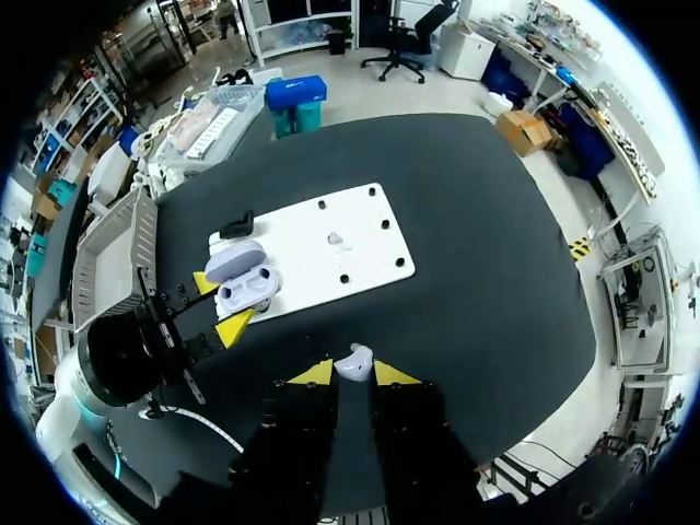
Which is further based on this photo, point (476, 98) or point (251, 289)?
point (476, 98)

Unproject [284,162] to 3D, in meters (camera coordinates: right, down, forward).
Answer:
(-0.129, -0.208, 0.378)

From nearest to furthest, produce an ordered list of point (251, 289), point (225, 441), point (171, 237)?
point (251, 289) → point (225, 441) → point (171, 237)

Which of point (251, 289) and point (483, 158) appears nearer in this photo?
point (251, 289)

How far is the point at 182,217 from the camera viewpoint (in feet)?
1.16

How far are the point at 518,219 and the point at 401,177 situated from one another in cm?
24.4

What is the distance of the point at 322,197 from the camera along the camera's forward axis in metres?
0.35

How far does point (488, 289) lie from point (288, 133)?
1.42 meters

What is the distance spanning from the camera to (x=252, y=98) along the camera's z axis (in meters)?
0.56

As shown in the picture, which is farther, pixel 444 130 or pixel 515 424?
pixel 444 130

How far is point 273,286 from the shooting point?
0.15 metres

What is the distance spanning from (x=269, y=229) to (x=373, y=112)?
164.7cm

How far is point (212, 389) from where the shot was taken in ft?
0.92

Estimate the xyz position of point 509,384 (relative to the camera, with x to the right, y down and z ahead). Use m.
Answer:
(0.251, 0.179, 0.283)

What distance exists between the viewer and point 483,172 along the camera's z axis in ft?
1.24

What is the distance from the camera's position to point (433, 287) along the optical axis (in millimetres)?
321

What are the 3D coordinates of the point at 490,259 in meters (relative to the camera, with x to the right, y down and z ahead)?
(0.224, -0.025, 0.333)

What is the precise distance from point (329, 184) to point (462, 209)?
22.9 centimetres

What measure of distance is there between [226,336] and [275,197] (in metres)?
0.28

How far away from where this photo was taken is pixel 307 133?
398 mm

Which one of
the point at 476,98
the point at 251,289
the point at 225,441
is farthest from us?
the point at 476,98

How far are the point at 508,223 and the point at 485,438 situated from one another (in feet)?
1.24

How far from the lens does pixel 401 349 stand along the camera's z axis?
0.985ft
